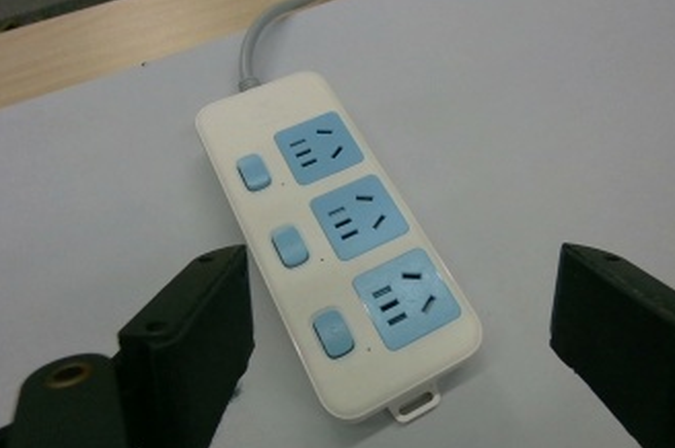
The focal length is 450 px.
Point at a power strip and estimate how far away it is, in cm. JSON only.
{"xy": [379, 317], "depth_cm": 17.9}
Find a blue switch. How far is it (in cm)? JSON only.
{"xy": [330, 325], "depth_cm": 17.5}
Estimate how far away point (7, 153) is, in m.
0.243
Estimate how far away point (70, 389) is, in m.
0.062
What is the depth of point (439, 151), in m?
0.253
